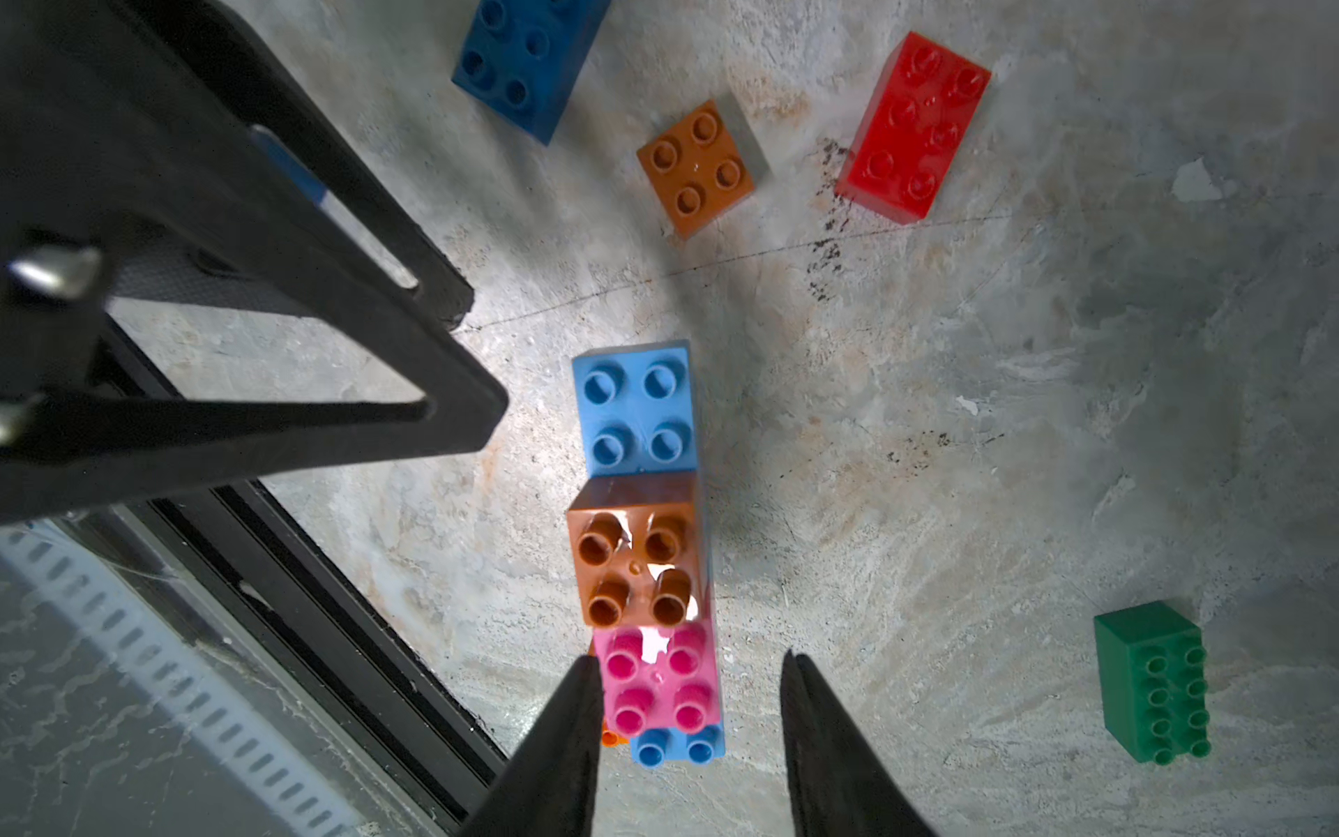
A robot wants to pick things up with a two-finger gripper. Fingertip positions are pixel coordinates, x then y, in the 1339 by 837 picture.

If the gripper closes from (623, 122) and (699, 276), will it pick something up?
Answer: No

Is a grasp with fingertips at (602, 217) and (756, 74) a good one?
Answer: Yes

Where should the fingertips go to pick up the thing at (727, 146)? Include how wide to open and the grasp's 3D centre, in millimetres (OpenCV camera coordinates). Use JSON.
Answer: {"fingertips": [[623, 213], [768, 146]], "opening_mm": 60, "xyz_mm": [6, -84, 181]}

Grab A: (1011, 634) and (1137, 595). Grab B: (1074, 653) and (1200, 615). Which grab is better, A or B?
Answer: B

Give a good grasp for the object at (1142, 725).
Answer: [[1068, 720], [1212, 617]]

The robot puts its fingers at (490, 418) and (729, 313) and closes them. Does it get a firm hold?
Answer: No

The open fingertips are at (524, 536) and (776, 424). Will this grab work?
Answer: Yes

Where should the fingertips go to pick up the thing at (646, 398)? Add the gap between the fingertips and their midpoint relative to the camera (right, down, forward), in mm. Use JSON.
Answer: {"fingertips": [[561, 545], [735, 531]], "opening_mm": 53, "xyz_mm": [-9, 35, 142]}

